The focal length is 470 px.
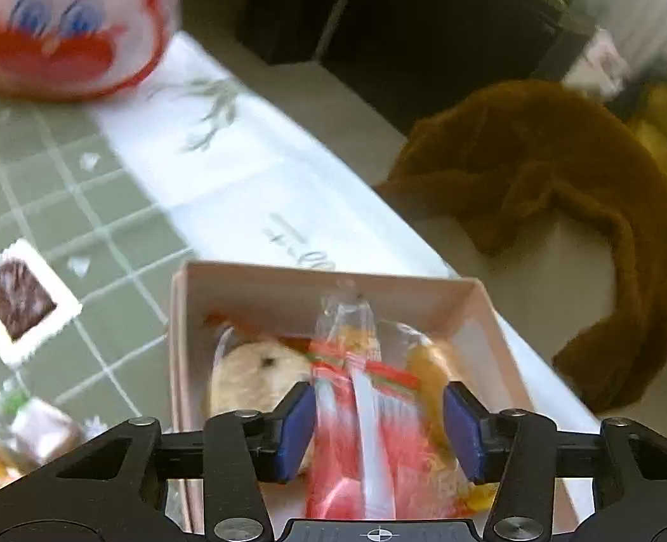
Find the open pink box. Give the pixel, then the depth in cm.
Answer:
(325, 280), 26.6 cm

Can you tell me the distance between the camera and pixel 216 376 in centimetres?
24.3

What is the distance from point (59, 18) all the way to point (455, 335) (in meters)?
0.41

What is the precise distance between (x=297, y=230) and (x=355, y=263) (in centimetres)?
5.1

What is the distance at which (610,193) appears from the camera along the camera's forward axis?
1.844 feet

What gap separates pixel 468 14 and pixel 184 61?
161.7 cm

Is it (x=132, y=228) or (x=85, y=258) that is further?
(x=132, y=228)

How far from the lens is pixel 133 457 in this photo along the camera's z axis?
0.08 m

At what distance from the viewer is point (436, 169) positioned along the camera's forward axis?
0.69 m

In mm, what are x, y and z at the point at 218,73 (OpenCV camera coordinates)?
(-122, -203, 453)

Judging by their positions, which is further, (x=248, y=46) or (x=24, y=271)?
(x=248, y=46)

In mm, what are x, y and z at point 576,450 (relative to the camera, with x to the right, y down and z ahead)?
(50, 38, 85)

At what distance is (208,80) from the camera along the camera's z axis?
444mm

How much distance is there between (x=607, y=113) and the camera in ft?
1.89

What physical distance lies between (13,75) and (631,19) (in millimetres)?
4603

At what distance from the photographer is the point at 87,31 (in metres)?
0.32

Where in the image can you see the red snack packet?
(357, 429)

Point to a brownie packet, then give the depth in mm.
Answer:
(17, 299), 248 mm

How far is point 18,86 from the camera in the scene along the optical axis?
33.1 cm
